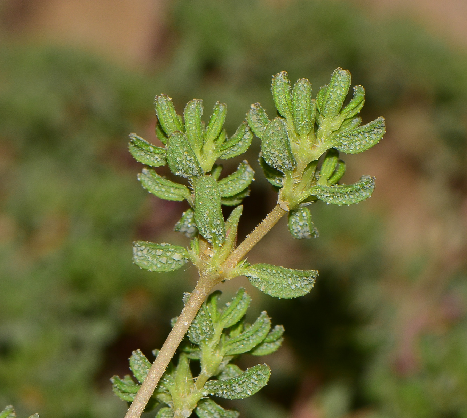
Operator: the leaf rosette at stem tip at (311, 143) how wide
A rough figure will do.
Robot: 8 millimetres.
Operator: How far back from the lens is the green leaf at (281, 279)?
A) 55 millimetres B) 36 millimetres C) 82 millimetres D) 24 millimetres
Robot: A
Operator: The leaf rosette at stem tip at (311, 143) is how far from the camera?
A) 97 millimetres B) 54 millimetres C) 173 millimetres D) 310 millimetres
Robot: B
